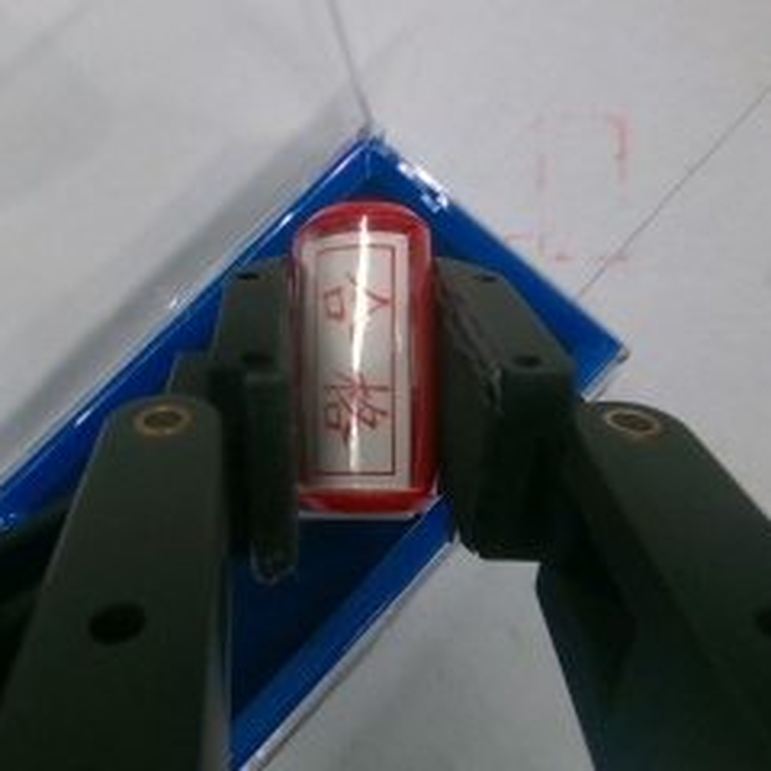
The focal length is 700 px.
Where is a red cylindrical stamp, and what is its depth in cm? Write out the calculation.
Position in the image: (361, 248)
Edges: (361, 203), (366, 512)
Size in pixels = sqrt((366 - 361)**2 + (512 - 203)**2) = 309 px
Real size ~ 4.7 cm
Distance from the camera = focal length * real size / size in pixels = 700 * 4.7 / 309 = 10.6 cm
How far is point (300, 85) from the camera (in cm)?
19.9
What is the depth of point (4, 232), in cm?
19.2
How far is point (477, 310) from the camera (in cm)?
9.7
